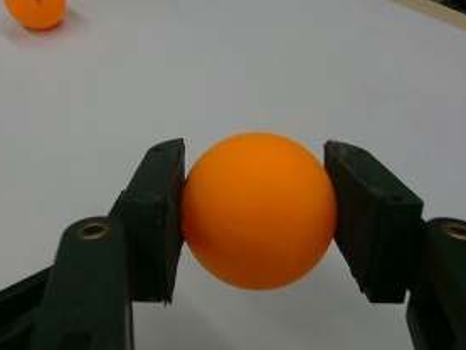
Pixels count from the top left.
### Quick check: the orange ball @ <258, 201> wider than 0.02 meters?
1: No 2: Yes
2

